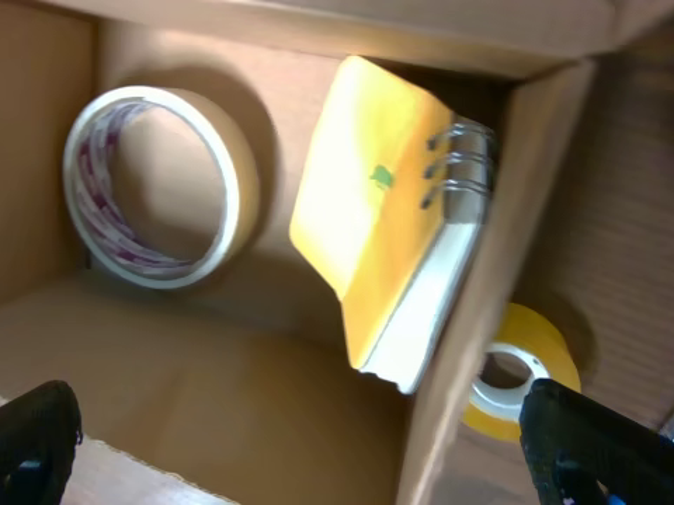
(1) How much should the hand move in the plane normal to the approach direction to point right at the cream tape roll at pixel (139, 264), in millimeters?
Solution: Aligning the claw with the cream tape roll at pixel (139, 264) in the tool frame takes 76 millimeters to the left and 27 millimeters down.
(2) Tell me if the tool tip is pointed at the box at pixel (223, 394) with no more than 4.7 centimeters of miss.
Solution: No
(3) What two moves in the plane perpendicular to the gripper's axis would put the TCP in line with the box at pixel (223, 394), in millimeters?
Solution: Aligning the claw with the box at pixel (223, 394) in gripper coordinates takes 29 millimeters to the left and 57 millimeters down.
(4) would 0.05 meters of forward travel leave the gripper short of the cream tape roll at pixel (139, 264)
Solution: Yes
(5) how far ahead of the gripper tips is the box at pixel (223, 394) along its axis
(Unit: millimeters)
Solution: Approx. 70 millimeters.
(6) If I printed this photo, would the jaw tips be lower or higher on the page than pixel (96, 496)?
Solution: In the photo, the jaw tips appear higher than pixel (96, 496).
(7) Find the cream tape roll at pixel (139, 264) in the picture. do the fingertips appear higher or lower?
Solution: The fingertips are lower in the picture.
